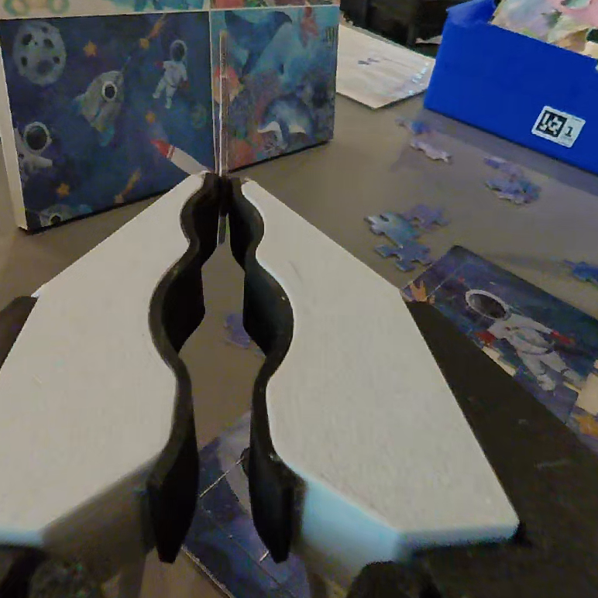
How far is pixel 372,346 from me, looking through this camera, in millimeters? about 90 millimeters
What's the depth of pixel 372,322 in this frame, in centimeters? about 9.5 centimeters
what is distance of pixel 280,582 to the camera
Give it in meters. about 0.220 meters
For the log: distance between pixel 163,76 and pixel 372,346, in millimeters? about 326 millimeters
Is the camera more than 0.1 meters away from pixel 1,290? yes
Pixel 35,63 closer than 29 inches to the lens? yes
